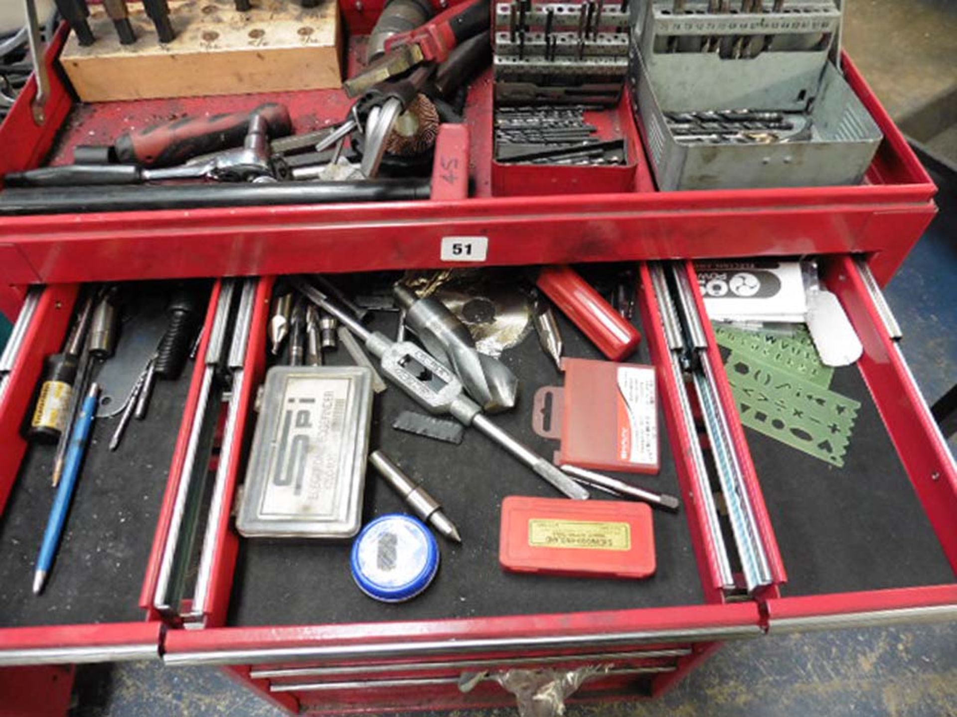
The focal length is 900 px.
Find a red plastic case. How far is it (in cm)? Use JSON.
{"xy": [577, 537], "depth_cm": 55.8}
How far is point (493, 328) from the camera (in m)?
0.671
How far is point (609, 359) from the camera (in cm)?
64.9
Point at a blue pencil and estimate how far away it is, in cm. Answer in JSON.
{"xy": [66, 489], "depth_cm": 58.2}
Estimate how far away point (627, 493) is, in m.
0.586
